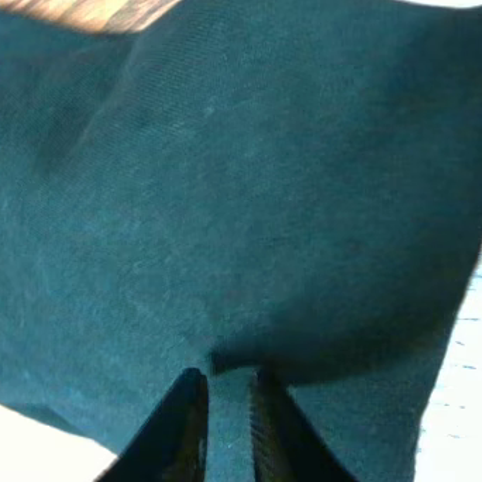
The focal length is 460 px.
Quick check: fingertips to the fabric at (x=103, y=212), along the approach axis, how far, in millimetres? About 68 millimetres
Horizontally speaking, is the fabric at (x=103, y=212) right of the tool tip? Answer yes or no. No
